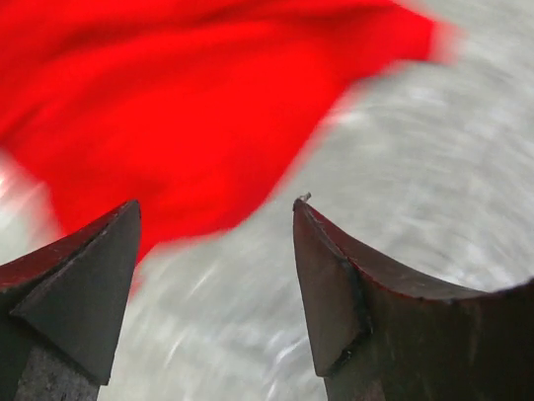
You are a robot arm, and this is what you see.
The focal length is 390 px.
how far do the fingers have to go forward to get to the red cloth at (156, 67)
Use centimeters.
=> approx. 14.4 cm
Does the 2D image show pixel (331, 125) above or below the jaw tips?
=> above
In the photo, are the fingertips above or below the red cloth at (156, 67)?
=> below
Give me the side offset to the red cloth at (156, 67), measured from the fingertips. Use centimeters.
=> 4.7 cm left
